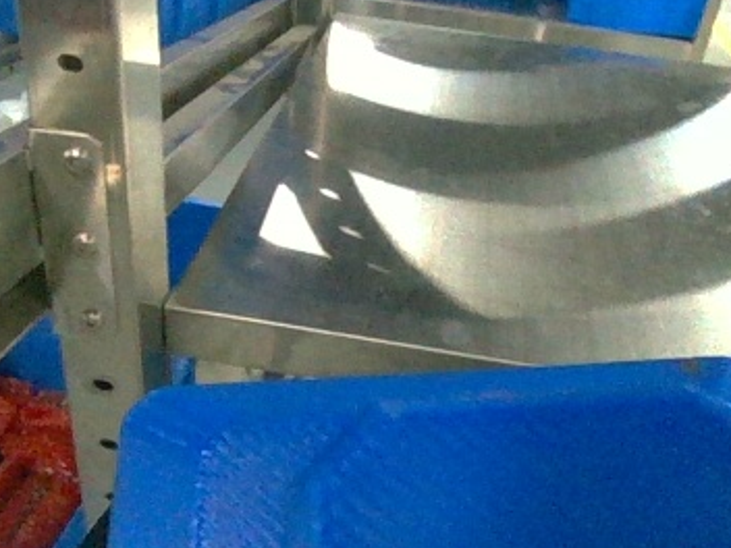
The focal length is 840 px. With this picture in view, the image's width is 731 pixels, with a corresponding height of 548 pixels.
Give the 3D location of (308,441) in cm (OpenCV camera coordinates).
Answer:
(-0.5, 1.5, 7.5)

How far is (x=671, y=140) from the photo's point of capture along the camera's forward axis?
805 mm

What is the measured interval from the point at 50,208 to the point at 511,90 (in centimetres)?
57.8

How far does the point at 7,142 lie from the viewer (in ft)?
1.338

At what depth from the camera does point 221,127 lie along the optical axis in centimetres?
61.4

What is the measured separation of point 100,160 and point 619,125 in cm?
57.2

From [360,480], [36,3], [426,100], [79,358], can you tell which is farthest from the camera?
[426,100]

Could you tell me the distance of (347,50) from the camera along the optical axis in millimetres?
937

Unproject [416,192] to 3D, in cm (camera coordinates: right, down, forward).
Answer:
(3.9, -6.5, 66.2)

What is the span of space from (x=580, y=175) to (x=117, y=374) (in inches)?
16.74

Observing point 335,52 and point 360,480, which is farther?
point 335,52

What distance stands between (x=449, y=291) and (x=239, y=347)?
139mm

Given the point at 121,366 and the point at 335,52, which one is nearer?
the point at 121,366

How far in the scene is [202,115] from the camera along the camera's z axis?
0.598m

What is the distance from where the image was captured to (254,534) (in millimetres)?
70

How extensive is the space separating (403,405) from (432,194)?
0.597 meters

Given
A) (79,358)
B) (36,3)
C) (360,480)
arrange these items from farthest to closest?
(79,358)
(36,3)
(360,480)

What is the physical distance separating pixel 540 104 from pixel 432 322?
418 millimetres

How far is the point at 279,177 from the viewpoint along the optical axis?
0.659 meters

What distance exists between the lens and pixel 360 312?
513 millimetres

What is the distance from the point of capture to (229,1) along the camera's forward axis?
0.885 metres

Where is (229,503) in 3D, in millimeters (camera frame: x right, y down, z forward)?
(-12, 20, 73)

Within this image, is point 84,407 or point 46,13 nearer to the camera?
point 46,13
